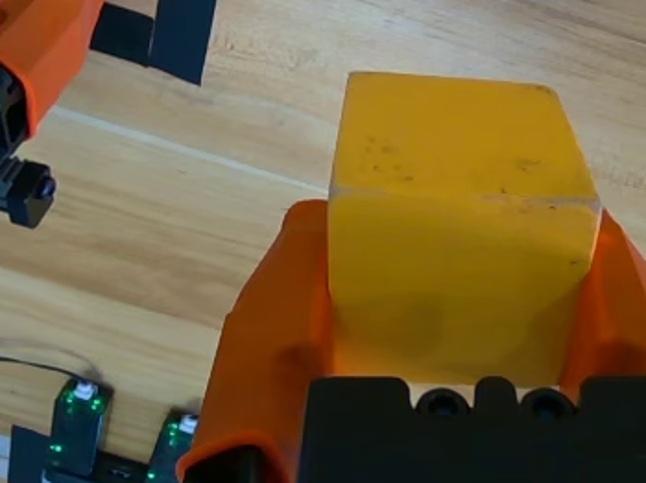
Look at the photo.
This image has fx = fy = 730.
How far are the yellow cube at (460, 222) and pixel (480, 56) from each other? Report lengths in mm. Around 148 mm, point to point.
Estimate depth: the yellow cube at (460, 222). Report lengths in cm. 11.4 cm.
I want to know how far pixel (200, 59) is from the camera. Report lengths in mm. Roughly 265 mm from the viewpoint.
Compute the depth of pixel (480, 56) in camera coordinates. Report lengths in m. Pixel (480, 56) sits about 0.244 m away.
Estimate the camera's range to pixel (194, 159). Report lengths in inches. Maybe 11.5 in.
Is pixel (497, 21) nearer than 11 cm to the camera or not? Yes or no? no
